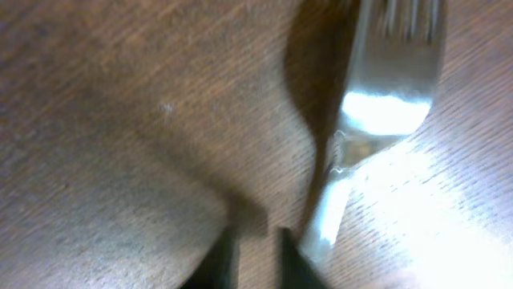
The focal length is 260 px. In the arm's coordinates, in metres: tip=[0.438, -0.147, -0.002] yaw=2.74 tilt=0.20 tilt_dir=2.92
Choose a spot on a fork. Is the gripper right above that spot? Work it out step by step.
Fork: at (394, 67)
Where the gripper would land: (251, 230)
Offset right in the image ~ 0.042 m
Offset up in the image ~ 0.060 m
Image right, in the arm's axes = (cos(yaw), sin(yaw)) = (cos(2.74), sin(2.74)) = (-0.920, 0.391)
Image up, in the arm's axes = (-sin(yaw), cos(yaw)) = (-0.391, -0.920)
Move = offset right * image right + offset up * image up = 0.042 * (-0.920, 0.391) + 0.060 * (-0.391, -0.920) = (-0.062, -0.039) m
Target = tip + move = (0.438, -0.147) + (-0.062, -0.039) = (0.376, -0.186) m
Length of the move = sqrt((-0.062)**2 + (-0.039)**2) = 0.073 m
Lined up (within 0.02 m)? 0.073 >= 0.02, so no
